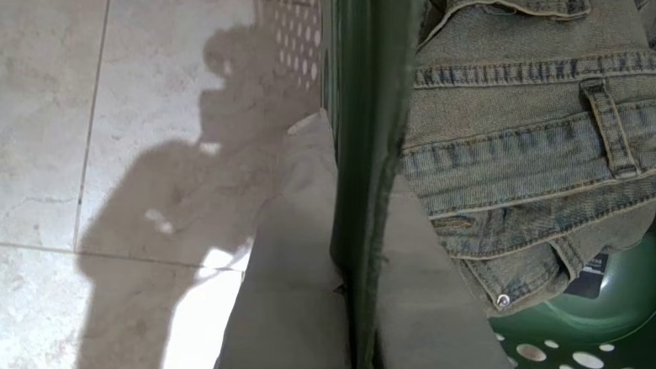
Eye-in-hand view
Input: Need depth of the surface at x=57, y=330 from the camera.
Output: The surface at x=57, y=330 sits about 646 mm away.
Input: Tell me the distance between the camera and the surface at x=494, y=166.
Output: Roughly 301 mm from the viewpoint.
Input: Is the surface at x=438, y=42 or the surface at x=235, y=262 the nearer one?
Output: The closer one is the surface at x=438, y=42.
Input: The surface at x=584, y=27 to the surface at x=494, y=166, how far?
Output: Close to 92 mm.
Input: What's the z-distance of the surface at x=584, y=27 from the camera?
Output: I'd estimate 307 mm.
